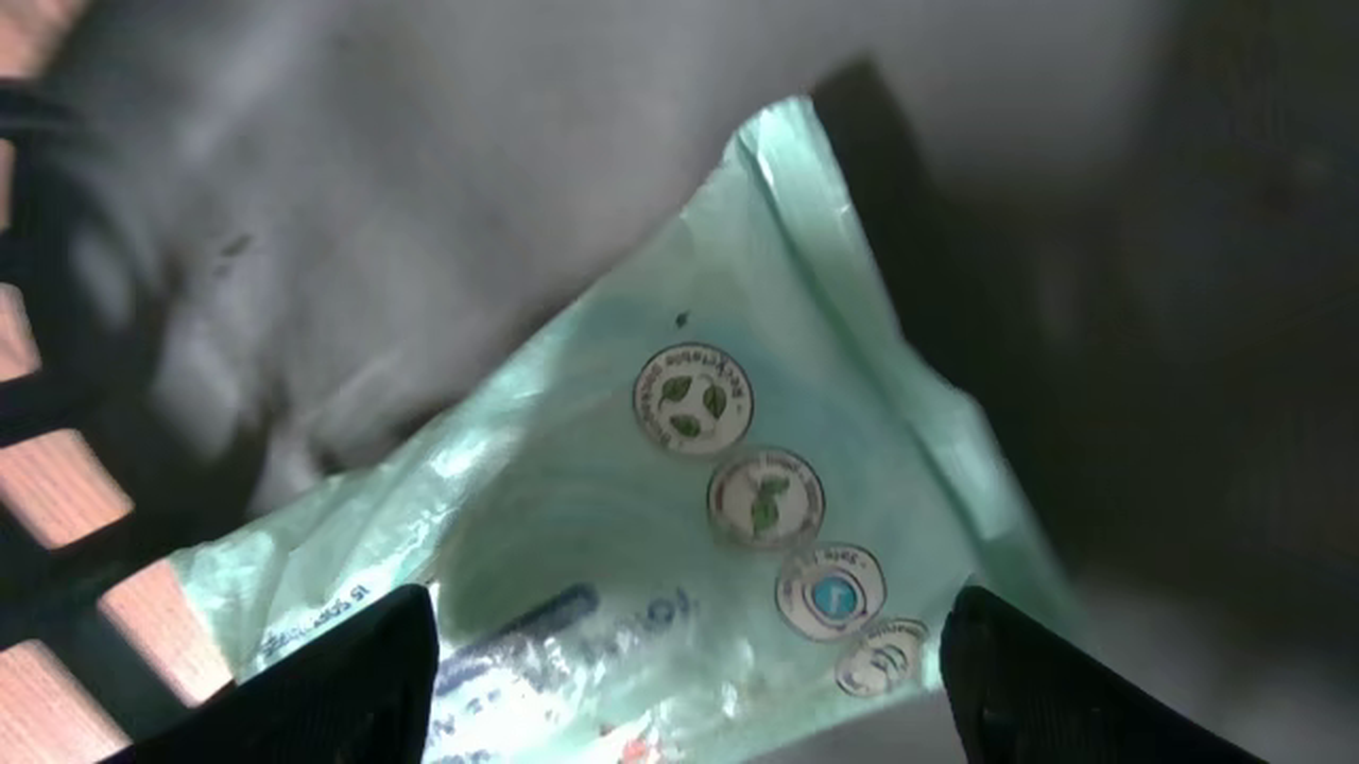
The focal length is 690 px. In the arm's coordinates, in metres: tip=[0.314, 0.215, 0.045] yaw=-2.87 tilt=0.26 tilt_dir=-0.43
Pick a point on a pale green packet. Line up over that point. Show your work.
Pale green packet: at (695, 518)
Spot straight below the gripper: (685, 606)
Gap right in the picture ≈ 0.000 m
Gap up in the picture ≈ 0.012 m
Picture right, in the arm's axes = (cos(yaw), sin(yaw)) = (cos(-2.87), sin(-2.87)) = (-0.963, -0.268)
Picture up, in the arm's axes = (-sin(yaw), cos(yaw)) = (0.268, -0.963)
Move = gap right × picture right + gap up × picture up = 0.000 × (-0.963, -0.268) + 0.012 × (0.268, -0.963) = (0.003, -0.012) m
Target = tip + move = (0.314, 0.215) + (0.003, -0.012) = (0.317, 0.203) m
Distance to move = √(0.003² + (-0.012)²) = 0.012 m
Lined up before the move (within 0.02 m)? 0.012 < 0.02, so yes
